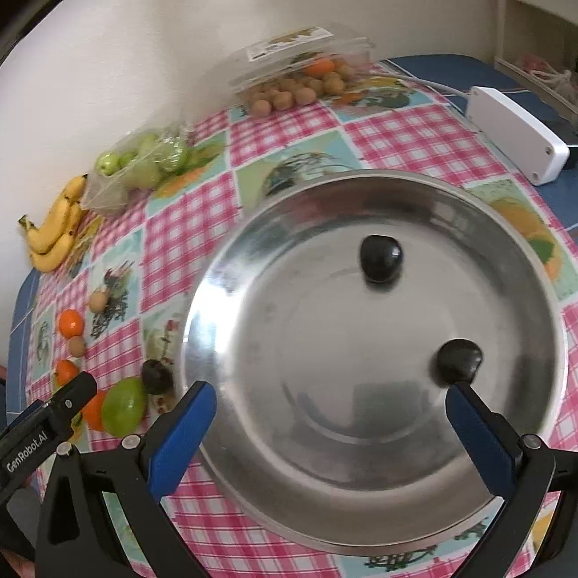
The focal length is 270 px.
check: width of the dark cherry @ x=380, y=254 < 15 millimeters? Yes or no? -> No
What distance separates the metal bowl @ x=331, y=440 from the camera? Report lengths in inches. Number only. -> 5.9
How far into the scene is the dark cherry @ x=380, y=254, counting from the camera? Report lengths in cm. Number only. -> 16.2
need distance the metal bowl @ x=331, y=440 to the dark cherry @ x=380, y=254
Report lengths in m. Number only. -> 0.117
